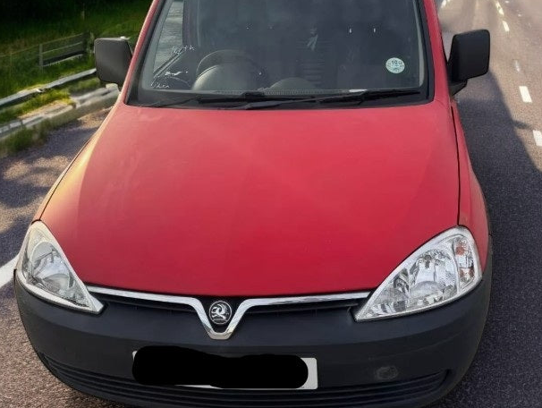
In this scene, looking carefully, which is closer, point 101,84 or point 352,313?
point 352,313

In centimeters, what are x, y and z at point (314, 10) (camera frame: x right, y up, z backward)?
(24, 107, -409)

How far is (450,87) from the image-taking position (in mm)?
3981

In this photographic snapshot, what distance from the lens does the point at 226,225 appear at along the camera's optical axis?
289 centimetres

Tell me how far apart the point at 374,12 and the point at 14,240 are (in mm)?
3114

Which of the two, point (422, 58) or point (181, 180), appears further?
point (422, 58)

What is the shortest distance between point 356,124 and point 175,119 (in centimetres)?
88

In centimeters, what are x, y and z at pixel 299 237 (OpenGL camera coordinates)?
(11, -13, -281)

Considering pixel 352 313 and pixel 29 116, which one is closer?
pixel 352 313

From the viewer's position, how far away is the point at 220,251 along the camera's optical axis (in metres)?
2.78

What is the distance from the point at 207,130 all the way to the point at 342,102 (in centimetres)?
69

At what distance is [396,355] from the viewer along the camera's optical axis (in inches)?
105

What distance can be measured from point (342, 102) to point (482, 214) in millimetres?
906

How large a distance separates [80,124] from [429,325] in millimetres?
7464

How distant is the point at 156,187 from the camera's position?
3.16 meters

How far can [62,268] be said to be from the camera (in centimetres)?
296

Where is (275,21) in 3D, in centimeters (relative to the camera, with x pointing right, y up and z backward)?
(3, 101, -410)

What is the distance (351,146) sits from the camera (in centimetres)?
332

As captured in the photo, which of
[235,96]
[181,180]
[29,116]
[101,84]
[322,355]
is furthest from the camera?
[101,84]

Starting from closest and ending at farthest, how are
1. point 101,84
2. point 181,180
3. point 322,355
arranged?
1. point 322,355
2. point 181,180
3. point 101,84

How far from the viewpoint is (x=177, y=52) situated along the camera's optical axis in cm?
422

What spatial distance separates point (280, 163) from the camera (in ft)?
10.5

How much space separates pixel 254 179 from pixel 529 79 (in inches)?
417
